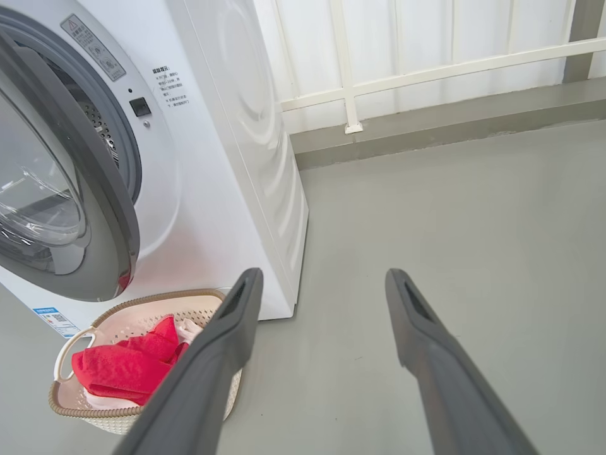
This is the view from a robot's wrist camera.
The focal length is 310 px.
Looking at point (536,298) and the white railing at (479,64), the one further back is the white railing at (479,64).
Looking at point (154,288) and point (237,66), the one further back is point (154,288).
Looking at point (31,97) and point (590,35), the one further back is point (590,35).
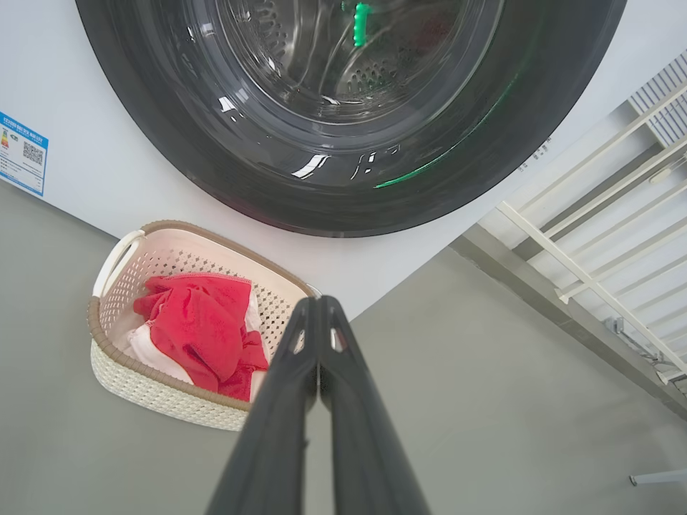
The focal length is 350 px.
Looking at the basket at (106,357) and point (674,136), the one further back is point (674,136).
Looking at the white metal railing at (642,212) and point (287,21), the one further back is the white metal railing at (642,212).
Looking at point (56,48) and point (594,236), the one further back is point (594,236).
